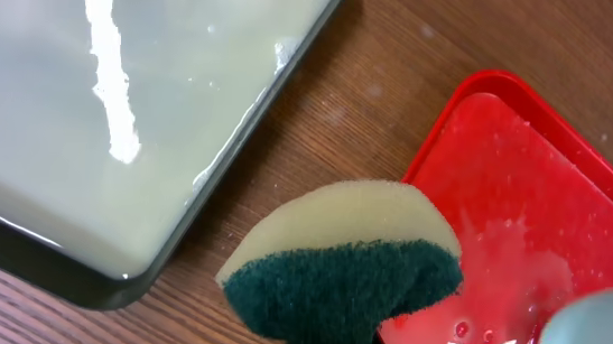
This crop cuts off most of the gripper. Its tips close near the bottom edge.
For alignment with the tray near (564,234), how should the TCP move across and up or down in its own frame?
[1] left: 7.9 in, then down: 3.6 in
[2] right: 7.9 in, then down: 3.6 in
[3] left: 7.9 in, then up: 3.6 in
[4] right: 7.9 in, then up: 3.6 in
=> [2]
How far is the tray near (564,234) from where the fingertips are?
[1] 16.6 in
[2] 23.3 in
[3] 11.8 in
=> [3]
